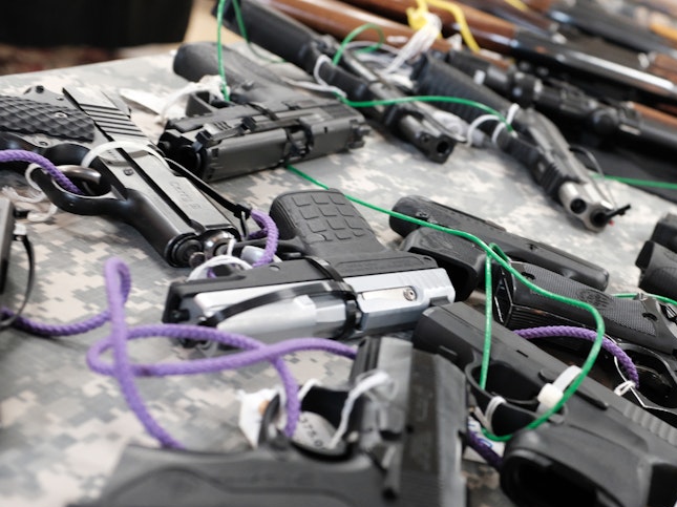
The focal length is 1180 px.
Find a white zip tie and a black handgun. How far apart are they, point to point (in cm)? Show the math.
White zip tie: at (122, 147), depth ≈ 67.5 cm
Black handgun: at (659, 372), depth ≈ 67.9 cm
Offset in the image plane ≈ 33.3 cm
Depth offset = 67.9 - 67.5 = 0.4 cm
Distance = √(offset in the image plane² + depth offset²) = √(33.3² + 0.4²) = 33.3 cm
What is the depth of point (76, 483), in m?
0.51
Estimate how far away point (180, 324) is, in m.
0.58
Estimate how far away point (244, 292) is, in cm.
59.1
